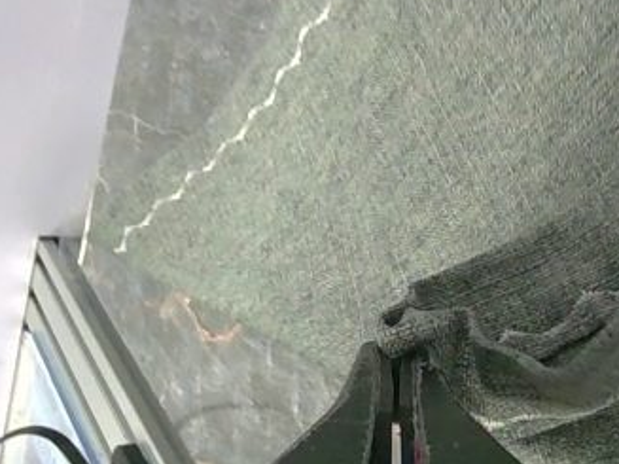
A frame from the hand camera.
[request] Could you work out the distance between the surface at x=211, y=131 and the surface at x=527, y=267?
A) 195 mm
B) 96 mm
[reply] A
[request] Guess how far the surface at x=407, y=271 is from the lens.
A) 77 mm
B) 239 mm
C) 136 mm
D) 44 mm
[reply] B
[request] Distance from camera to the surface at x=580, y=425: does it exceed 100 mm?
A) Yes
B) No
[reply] A
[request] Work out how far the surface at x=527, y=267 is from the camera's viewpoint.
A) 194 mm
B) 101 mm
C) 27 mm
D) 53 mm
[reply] A
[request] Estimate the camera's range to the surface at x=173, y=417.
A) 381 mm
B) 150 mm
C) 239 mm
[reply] A
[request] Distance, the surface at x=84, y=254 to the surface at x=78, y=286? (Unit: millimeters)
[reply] 25 mm.
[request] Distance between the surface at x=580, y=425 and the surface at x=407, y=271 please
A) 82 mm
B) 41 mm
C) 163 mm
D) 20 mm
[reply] A
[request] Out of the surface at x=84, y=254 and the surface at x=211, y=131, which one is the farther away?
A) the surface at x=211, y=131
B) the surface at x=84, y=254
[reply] B
